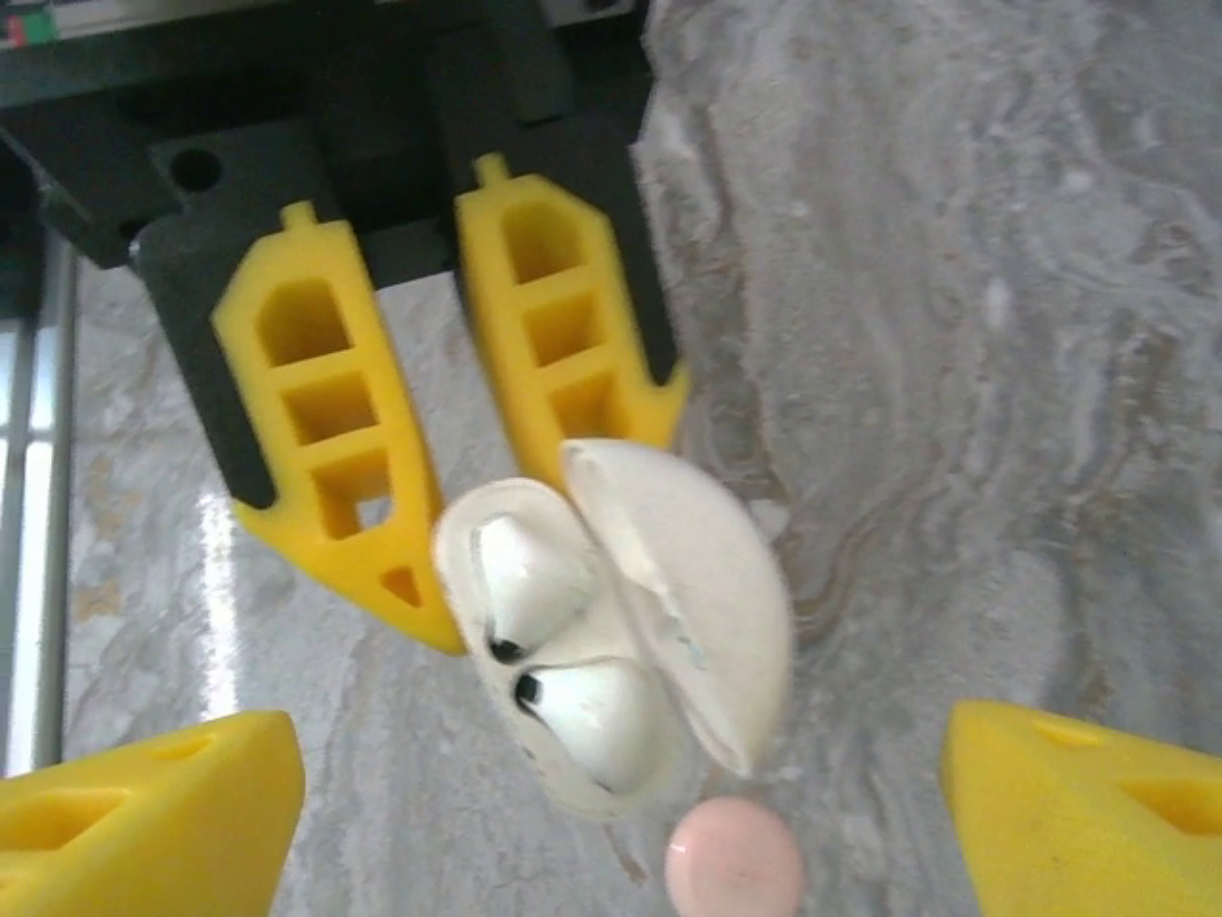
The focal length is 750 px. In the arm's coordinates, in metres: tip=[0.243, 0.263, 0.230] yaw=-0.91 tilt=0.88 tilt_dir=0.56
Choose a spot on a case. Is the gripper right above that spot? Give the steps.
Case: at (573, 660)
Where the gripper would land: (622, 741)
Offset right in the picture ~ -0.006 m
Offset up in the picture ~ 0.010 m
Picture right, in the arm's axes = (cos(yaw), sin(yaw)) = (cos(-0.91), sin(-0.91)) = (0.614, -0.790)
Picture up, in the arm's axes = (-sin(yaw), cos(yaw)) = (0.790, 0.614)
Move = offset right * picture right + offset up * picture up = -0.006 * (0.614, -0.790) + 0.010 * (0.790, 0.614) = (0.004, 0.011) m
Goal = tip + move = (0.243, 0.263) + (0.004, 0.011) = (0.247, 0.274) m
Length of the move = sqrt(0.004**2 + 0.011**2) = 0.012 m
Lined up (within 0.02 m)? 0.012 < 0.02, so yes
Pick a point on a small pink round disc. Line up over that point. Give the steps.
Small pink round disc: at (736, 860)
Where the gripper would land: (622, 741)
Offset right in the picture ~ 0.063 m
Offset up in the picture ~ -0.025 m
Picture right, in the arm's axes = (cos(yaw), sin(yaw)) = (cos(-0.91), sin(-0.91)) = (0.614, -0.790)
Picture up, in the arm's axes = (-sin(yaw), cos(yaw)) = (0.790, 0.614)
Move = offset right * picture right + offset up * picture up = 0.063 * (0.614, -0.790) + (-0.025) * (0.790, 0.614) = (0.019, -0.065) m
Goal = tip + move = (0.243, 0.263) + (0.019, -0.065) = (0.262, 0.198) m
Length of the move = sqrt(0.019**2 + (-0.065)**2) = 0.068 m
Lined up before the move (within 0.02 m)? 0.068 >= 0.02, so no
